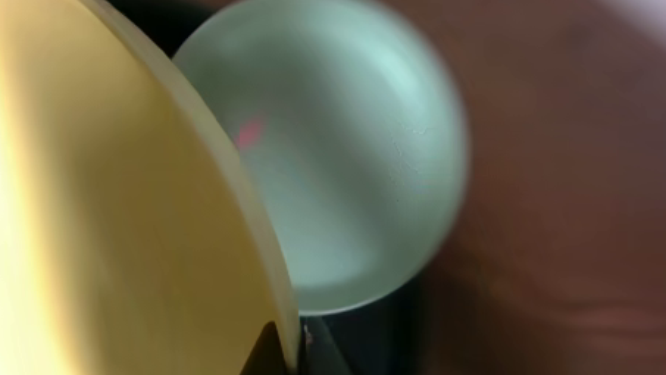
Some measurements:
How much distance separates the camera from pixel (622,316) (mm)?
Pixel (622,316) sits 443 mm from the camera.
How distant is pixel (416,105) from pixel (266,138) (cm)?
The actual distance between pixel (266,138) and pixel (416,105) is close to 10.1 cm.
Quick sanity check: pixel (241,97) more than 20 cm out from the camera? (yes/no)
Yes
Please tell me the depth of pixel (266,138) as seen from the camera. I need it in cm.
The distance between the lens and pixel (266,138) is 29.6 cm.
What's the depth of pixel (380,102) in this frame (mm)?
In this image, the depth of pixel (380,102) is roughly 318 mm.
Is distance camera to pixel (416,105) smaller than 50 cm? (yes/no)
Yes
